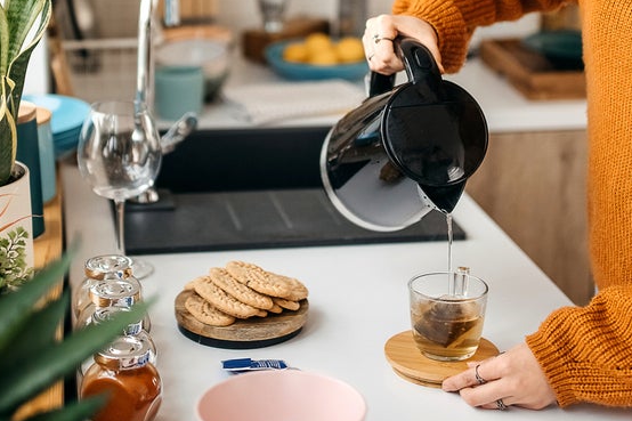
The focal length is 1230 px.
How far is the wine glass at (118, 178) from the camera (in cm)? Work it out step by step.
Edge pixels: (135, 102), (120, 261)
Real size: about 23.4 cm
Size in pixels = sqrt((135 - 120)^2 + (261 - 102)^2) = 160 px
Depth = focal length * real size / size in pixels = 1230 * 23.4 / 160 = 179.9 cm
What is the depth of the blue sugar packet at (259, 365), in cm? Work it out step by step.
Edge pixels: (221, 367), (285, 361)
Real size: about 7.6 cm
Size in pixels = sqrt((285 - 221)^2 + (367 - 361)^2) = 64 px
Depth = focal length * real size / size in pixels = 1230 * 7.6 / 64 = 146.1 cm
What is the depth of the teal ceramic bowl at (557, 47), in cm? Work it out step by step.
Edge pixels: (523, 42), (582, 42)
Real size: about 14.9 cm
Size in pixels = 582 - 523 = 59 px
Depth = focal length * real size / size in pixels = 1230 * 14.9 / 59 = 310.6 cm
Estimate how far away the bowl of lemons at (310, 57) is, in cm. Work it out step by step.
Edge pixels: (265, 56), (364, 57)
Real size: about 25.6 cm
Size in pixels = sqrt((364 - 265)^2 + (57 - 56)^2) = 99 px
Depth = focal length * real size / size in pixels = 1230 * 25.6 / 99 = 318.1 cm
